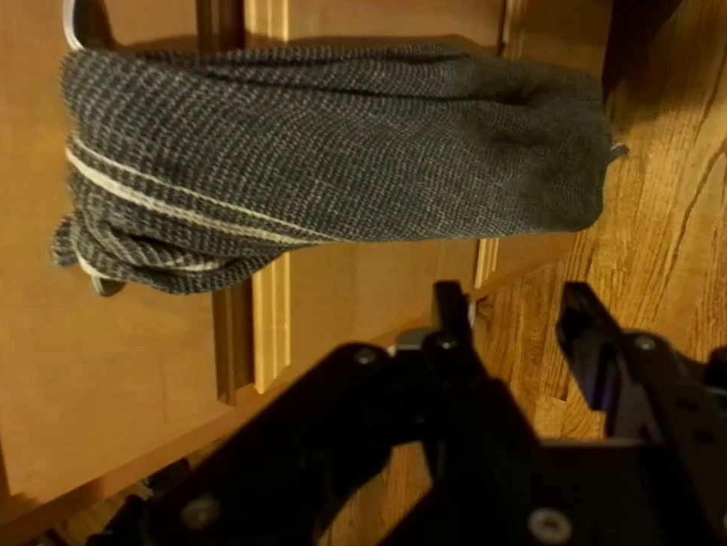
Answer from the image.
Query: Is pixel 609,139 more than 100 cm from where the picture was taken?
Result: no
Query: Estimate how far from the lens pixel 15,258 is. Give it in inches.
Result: ~9.3 in
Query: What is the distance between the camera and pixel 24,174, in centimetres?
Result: ~23.2 cm
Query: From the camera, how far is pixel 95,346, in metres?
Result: ~0.272 m
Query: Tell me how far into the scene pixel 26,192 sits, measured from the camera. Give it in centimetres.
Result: ~23.4 cm
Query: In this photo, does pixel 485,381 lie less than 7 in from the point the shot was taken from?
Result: yes
